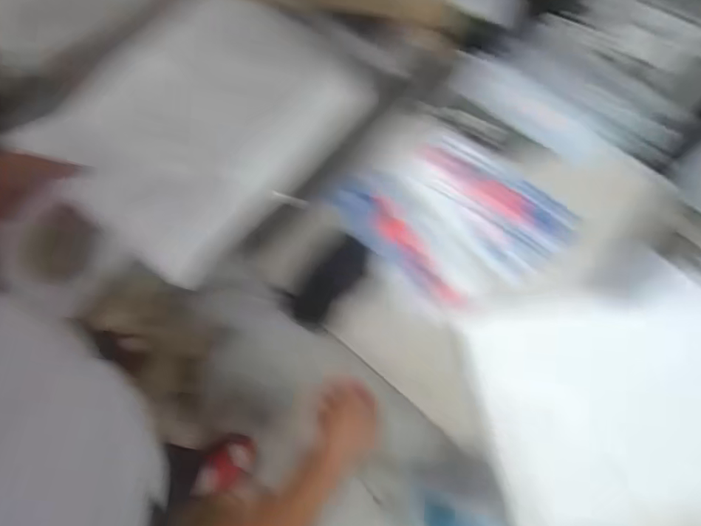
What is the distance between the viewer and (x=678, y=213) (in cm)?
84.2

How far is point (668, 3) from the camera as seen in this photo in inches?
29.54

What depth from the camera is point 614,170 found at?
85.6cm

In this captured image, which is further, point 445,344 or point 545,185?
point 545,185

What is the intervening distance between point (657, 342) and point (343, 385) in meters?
0.449

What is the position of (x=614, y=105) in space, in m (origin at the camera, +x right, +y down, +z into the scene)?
(0.425, -0.255, 0.859)

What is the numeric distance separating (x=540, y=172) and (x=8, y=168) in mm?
764

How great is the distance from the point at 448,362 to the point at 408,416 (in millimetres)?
94

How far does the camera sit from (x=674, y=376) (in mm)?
734

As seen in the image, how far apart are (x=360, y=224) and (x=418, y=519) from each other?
35.06 inches

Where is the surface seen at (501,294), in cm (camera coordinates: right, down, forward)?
(22.1, 4.7, 77.3)

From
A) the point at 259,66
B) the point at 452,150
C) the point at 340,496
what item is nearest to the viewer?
the point at 259,66

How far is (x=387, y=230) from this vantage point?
782mm

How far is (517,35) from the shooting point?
887 millimetres

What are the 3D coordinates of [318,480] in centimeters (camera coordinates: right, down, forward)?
(-3.1, 20.8, 48.5)

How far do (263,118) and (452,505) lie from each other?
2.222 ft

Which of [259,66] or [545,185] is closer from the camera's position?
[259,66]

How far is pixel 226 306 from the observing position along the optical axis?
56.11 inches

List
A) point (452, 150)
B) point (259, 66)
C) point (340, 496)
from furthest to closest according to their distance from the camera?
point (340, 496), point (452, 150), point (259, 66)

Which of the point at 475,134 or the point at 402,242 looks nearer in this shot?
the point at 402,242

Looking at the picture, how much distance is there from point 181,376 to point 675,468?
1.127 m

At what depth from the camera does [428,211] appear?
0.798 meters

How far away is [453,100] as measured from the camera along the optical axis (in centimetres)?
87.9
